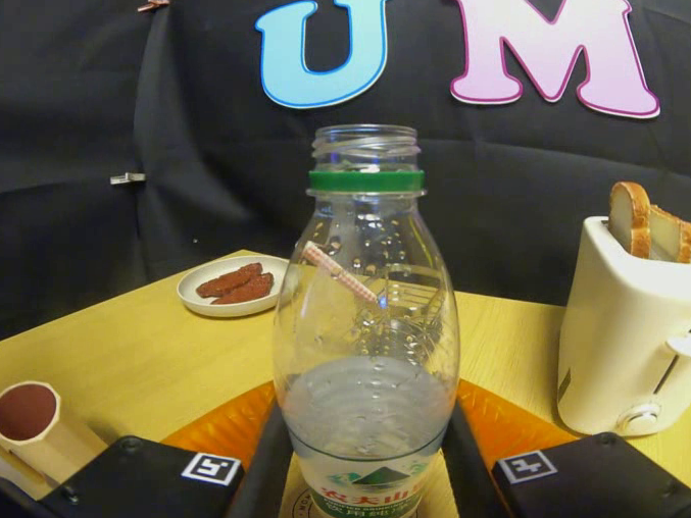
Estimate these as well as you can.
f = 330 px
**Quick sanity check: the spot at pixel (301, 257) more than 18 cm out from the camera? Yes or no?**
No

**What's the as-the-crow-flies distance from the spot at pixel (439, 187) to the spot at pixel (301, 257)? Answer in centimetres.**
45.5 cm

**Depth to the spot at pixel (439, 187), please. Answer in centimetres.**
50.3 cm

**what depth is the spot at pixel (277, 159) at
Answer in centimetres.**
65.4 cm

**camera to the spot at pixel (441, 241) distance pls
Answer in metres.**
0.535 m

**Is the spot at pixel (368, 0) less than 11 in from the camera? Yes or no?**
No

